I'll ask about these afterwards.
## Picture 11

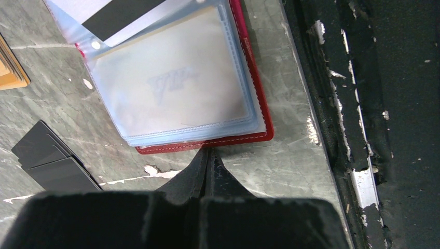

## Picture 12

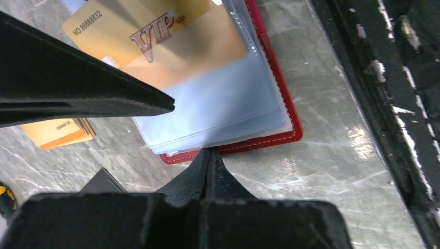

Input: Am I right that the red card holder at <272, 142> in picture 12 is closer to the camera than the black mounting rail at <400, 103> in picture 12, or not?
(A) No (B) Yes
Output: A
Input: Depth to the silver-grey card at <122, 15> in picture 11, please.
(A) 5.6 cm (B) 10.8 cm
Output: B
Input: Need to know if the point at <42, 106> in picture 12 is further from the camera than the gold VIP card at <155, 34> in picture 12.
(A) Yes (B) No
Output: B
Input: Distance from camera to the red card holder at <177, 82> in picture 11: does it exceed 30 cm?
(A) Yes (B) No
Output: B
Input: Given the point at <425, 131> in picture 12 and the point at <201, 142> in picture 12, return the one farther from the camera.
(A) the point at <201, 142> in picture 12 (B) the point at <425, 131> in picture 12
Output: A
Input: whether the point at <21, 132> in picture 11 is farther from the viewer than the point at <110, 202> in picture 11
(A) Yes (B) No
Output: A
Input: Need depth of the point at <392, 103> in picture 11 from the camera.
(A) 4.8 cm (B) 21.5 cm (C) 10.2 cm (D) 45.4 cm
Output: C
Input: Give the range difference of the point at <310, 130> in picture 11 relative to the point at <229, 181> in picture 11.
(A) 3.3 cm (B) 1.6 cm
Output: A
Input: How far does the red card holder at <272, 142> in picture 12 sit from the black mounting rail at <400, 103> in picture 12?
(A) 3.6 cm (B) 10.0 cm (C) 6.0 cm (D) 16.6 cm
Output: C
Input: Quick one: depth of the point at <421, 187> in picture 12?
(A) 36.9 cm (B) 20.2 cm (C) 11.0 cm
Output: C
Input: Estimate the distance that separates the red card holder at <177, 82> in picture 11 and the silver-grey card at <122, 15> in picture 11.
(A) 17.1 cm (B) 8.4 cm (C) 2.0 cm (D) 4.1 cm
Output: D
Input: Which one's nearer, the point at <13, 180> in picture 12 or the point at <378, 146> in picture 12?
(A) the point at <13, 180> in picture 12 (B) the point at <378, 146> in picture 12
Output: B
